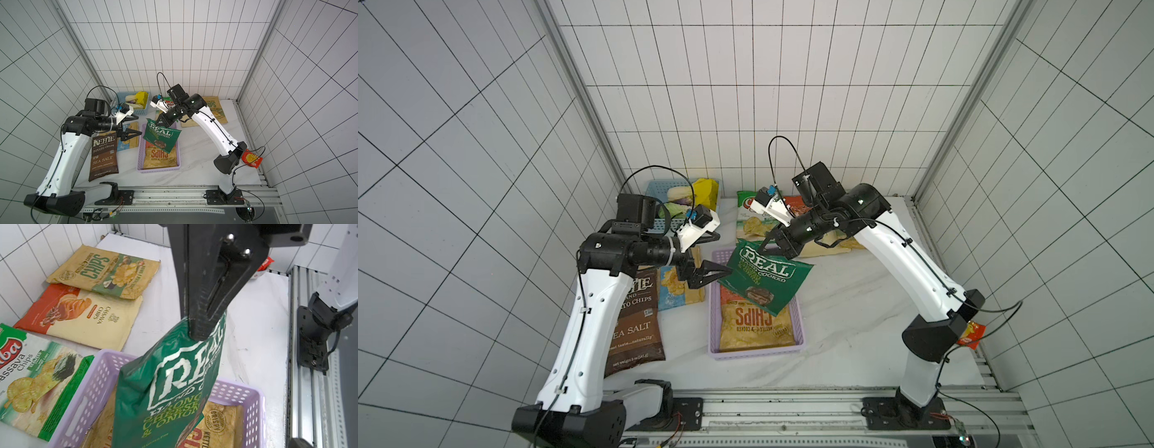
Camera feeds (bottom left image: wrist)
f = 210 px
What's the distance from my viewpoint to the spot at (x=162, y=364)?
0.134 m.

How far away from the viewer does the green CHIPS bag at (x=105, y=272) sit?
0.642 m.

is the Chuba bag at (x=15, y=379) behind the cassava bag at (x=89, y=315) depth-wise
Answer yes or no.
No.

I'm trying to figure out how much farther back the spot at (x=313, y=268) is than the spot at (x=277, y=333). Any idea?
0.147 m.

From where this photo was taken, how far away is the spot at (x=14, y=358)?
0.473 m.

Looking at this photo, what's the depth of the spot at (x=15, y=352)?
0.479 m.

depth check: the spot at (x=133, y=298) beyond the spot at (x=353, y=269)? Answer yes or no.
Yes.

